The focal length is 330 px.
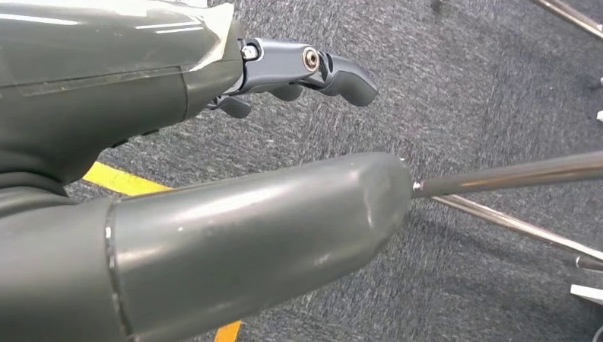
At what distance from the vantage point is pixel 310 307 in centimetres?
69.0

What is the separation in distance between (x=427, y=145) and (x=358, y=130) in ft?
0.675

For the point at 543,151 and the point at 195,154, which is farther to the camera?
the point at 543,151

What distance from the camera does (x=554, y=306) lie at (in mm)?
979

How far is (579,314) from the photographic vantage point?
101.7cm

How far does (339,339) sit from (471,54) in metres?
0.839

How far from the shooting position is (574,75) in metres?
1.134

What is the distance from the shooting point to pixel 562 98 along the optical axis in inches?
42.94

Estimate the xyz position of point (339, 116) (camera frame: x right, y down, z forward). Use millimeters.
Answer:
(87, -124, 759)

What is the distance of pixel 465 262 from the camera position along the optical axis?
2.834 feet

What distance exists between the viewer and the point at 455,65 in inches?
35.91

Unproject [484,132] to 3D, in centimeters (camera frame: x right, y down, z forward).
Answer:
(51.9, -10.8, 93.4)

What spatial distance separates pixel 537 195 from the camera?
3.216 feet

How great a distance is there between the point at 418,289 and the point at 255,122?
0.559 metres

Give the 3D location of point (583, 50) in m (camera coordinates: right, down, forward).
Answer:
(0.993, -0.423, 1.167)

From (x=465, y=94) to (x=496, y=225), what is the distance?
0.376m

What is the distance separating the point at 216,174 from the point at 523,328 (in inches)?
37.33

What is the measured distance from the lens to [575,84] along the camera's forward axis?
1128 millimetres

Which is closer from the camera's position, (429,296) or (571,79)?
(429,296)

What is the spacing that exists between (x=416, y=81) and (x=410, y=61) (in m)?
0.053

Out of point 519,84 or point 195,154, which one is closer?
point 195,154
